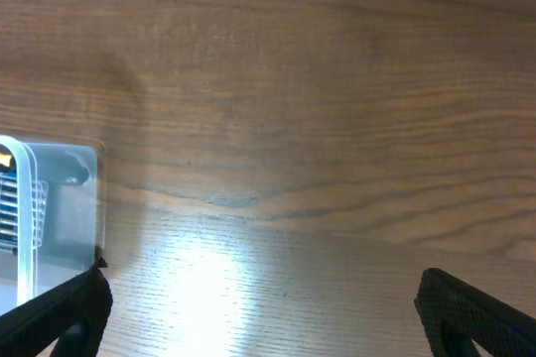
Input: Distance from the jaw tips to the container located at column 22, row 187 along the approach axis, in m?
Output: 0.126 metres.
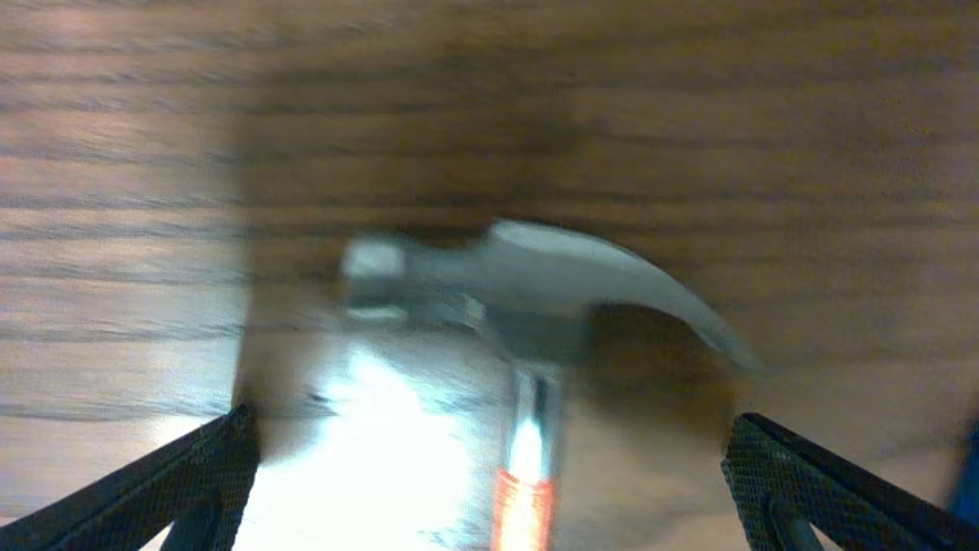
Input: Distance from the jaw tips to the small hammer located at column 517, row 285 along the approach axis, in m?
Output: 0.009 metres.
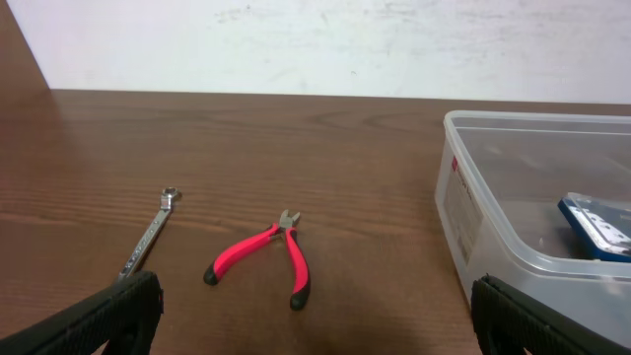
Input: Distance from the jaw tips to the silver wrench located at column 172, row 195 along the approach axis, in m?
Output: 0.229 metres.
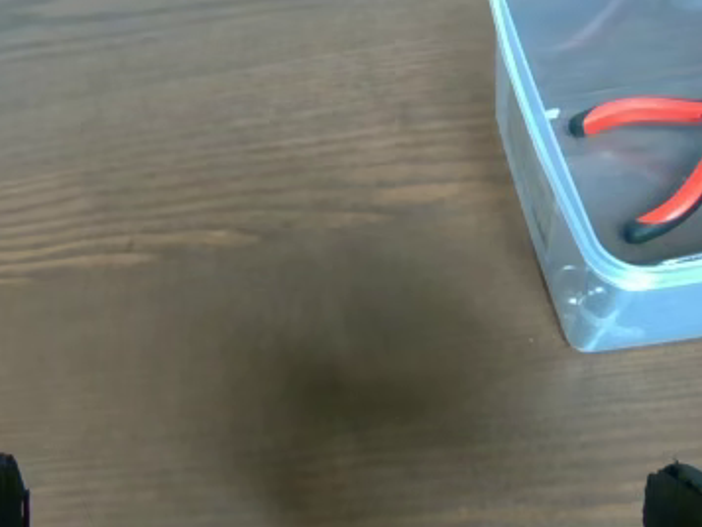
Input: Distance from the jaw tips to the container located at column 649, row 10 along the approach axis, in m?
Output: 0.293 metres.
